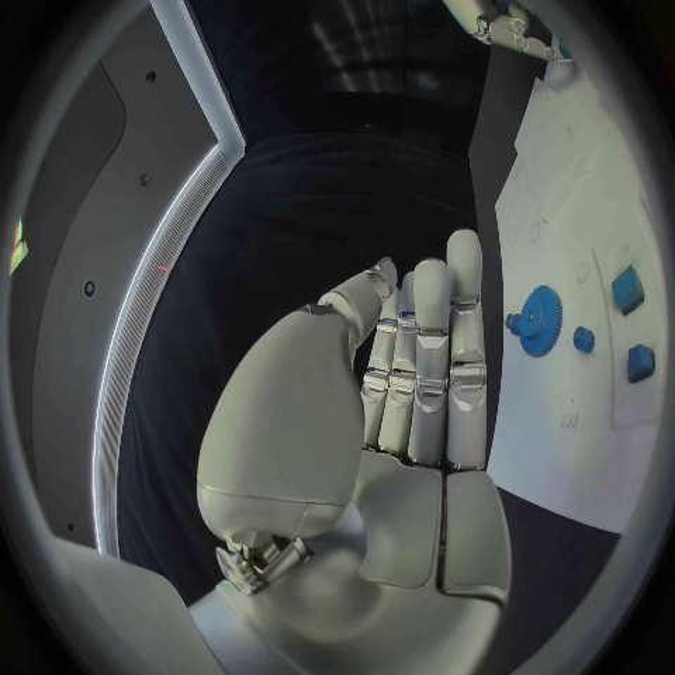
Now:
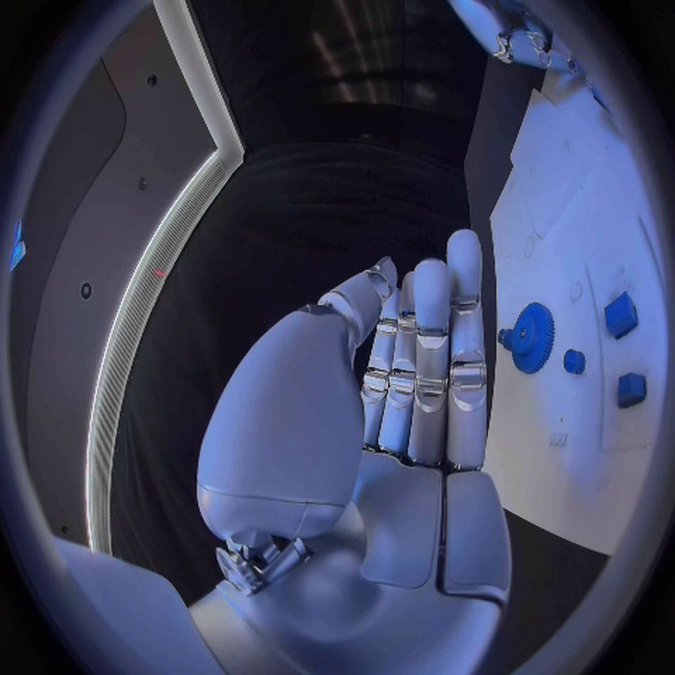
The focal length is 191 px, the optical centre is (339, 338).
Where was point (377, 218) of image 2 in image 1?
[381, 208]
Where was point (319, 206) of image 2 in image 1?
[323, 196]
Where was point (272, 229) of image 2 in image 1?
[275, 221]
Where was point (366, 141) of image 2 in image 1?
[369, 131]
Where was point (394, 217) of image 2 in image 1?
[398, 206]
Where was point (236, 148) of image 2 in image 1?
[238, 141]
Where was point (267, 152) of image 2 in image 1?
[269, 144]
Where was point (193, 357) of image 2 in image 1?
[198, 351]
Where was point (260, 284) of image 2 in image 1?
[265, 276]
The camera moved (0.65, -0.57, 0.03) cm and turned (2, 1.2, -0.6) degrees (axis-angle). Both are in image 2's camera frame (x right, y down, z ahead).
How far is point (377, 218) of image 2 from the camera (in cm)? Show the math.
Match in image 1: (381, 208)
Lens distortion: too large to triangulate
Estimated depth: about 74.6 cm
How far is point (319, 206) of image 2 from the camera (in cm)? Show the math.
Match in image 1: (323, 196)
Lens distortion: too large to triangulate
Estimated depth: about 83.5 cm
